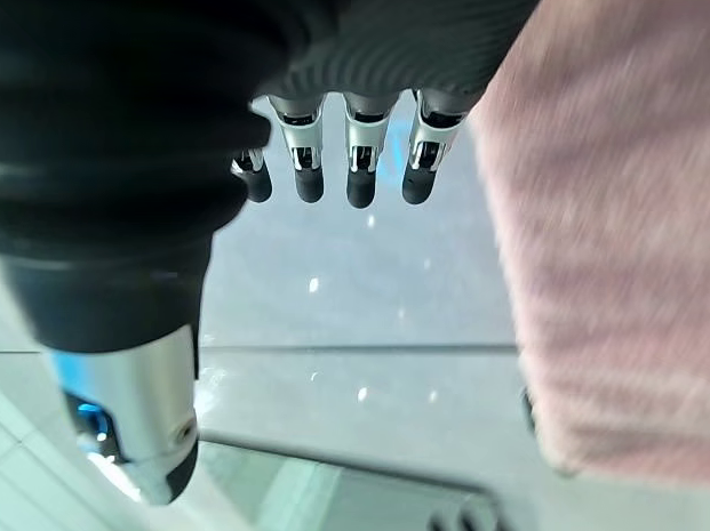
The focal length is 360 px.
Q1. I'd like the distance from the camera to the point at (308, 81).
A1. 88 millimeters from the camera.

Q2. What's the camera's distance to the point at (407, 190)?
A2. Roughly 182 millimeters.

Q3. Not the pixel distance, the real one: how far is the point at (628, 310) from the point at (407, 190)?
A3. Somewhere around 167 millimeters.

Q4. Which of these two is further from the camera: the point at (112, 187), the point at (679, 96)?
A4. The point at (679, 96) is further.

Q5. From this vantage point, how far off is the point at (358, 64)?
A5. Approximately 86 millimeters.

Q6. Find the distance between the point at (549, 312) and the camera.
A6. Approximately 254 millimeters.

